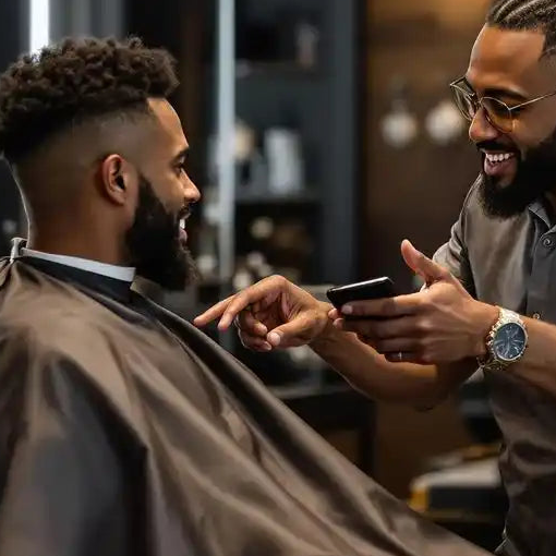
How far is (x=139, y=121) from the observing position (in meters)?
2.26

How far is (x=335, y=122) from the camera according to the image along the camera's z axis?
7.13 m

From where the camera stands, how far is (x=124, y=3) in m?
6.71

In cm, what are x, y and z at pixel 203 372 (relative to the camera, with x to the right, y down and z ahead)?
(-9, 11, 231)

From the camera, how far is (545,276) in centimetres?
238

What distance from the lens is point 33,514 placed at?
196 centimetres

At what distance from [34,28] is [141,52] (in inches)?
147

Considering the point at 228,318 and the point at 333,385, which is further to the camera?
the point at 333,385

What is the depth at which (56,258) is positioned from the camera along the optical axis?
225cm

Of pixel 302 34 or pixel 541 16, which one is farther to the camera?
pixel 302 34

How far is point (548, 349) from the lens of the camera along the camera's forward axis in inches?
84.1

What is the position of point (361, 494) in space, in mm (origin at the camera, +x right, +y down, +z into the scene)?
(98, 254, 2277)

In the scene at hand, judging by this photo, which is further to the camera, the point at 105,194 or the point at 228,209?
the point at 228,209

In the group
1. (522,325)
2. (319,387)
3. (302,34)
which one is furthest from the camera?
(302,34)

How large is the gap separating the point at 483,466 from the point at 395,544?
2916 mm

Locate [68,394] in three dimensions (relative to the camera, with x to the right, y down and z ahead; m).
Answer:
(-0.22, 0.12, 2.06)

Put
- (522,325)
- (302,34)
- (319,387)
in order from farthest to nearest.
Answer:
(302,34), (319,387), (522,325)

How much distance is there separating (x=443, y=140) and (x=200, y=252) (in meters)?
0.97

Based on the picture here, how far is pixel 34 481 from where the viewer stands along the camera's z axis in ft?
6.49

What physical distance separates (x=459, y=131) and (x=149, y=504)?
508cm

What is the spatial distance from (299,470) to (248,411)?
3.7 inches

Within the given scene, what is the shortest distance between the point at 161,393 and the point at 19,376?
0.60 feet

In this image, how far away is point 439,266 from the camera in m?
2.19
